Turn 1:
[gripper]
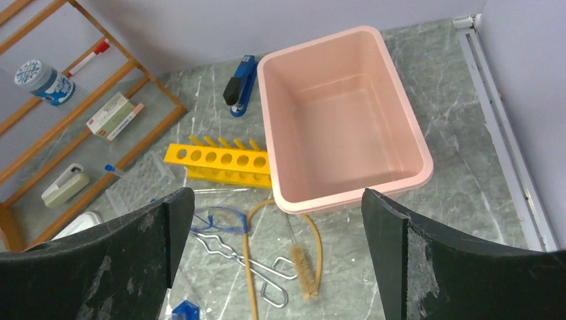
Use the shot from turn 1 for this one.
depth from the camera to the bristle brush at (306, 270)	47.8 centimetres
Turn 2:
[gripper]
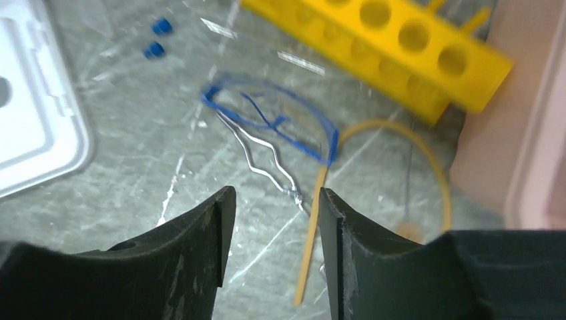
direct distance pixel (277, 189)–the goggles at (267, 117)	7.7 centimetres
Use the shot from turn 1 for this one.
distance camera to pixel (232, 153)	51.4 centimetres
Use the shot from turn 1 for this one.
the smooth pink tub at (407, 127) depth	40.3 centimetres
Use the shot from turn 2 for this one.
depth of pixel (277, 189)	30.6 centimetres
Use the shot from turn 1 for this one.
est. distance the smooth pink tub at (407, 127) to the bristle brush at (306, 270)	27.7 centimetres
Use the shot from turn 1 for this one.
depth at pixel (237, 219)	56.0 centimetres
